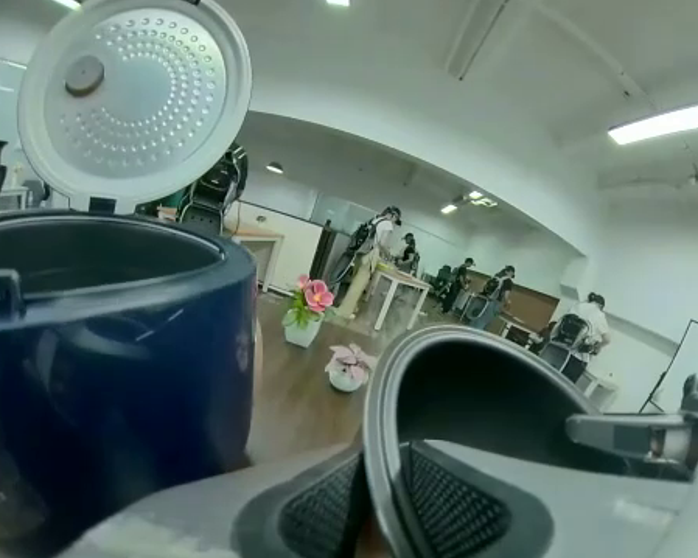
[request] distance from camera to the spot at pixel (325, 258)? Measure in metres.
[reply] 2.89 m, roughly.
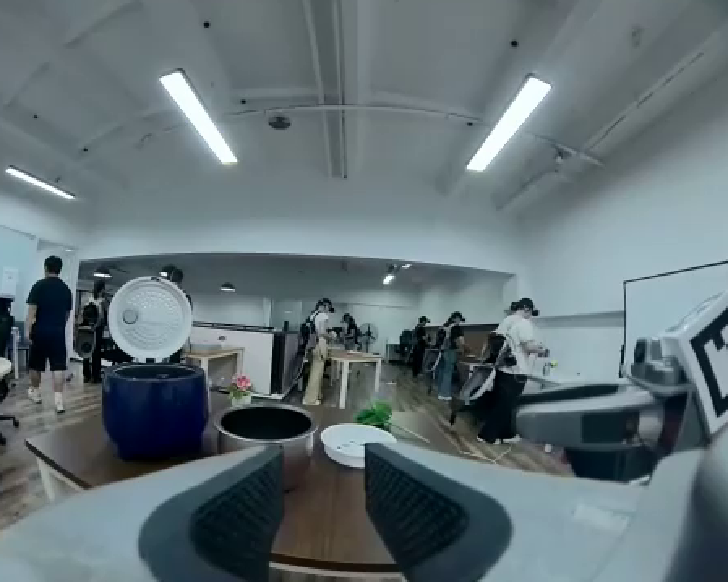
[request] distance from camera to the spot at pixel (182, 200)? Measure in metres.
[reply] 3.28 m, roughly.
